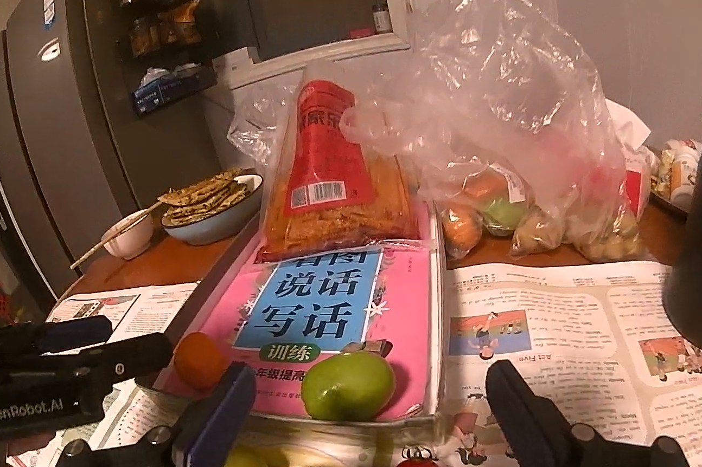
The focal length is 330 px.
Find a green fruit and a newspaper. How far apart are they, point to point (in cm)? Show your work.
Green fruit: pixel (350, 386), depth ≈ 17.0 cm
Newspaper: pixel (588, 336), depth ≈ 21.4 cm
Gap across the image ≈ 17.7 cm
Depth gap = 21.4 − 17.0 = 4.4 cm
Distance = √(gap across the image² + depth gap²) = √(17.7² + 4.4²) = 18.2 cm
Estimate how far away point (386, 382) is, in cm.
17.8
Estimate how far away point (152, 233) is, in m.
0.51
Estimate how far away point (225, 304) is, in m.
0.31
